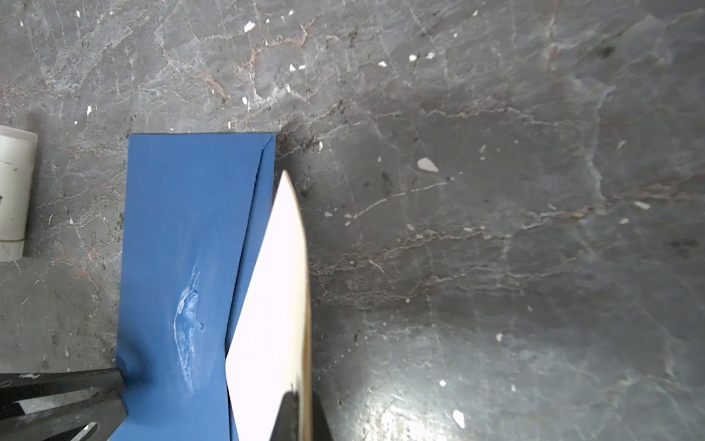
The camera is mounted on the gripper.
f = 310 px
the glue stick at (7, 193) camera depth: 19 cm
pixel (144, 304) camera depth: 18 cm
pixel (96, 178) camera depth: 20 cm
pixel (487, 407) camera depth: 14 cm
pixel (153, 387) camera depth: 18 cm
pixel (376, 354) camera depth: 15 cm
